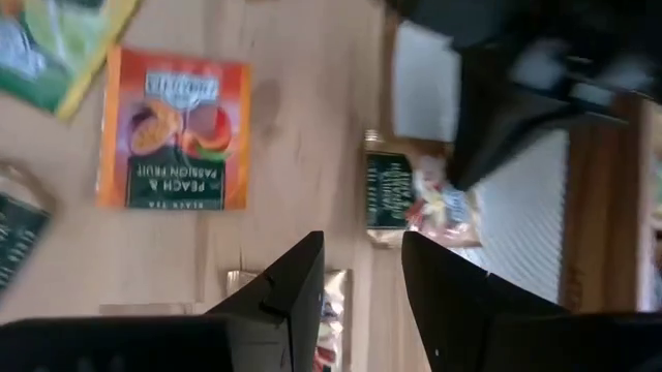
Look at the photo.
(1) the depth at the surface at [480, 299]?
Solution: 2.5 inches
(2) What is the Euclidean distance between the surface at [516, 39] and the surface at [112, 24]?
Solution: 7.0 inches
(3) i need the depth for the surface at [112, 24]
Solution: 6.1 inches
